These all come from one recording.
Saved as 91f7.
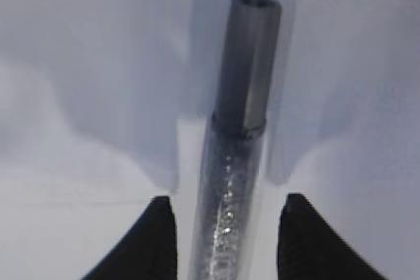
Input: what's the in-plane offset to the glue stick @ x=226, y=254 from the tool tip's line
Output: right by 0.0 cm and down by 2.2 cm
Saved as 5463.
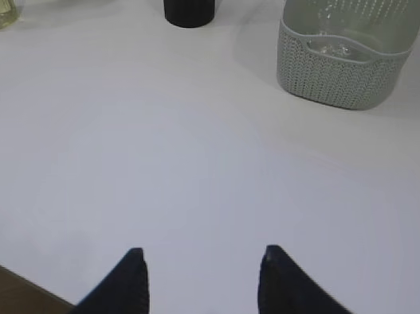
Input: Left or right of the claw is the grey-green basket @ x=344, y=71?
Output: right
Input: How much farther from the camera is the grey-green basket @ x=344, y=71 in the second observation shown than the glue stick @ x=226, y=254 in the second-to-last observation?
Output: 30.2 cm
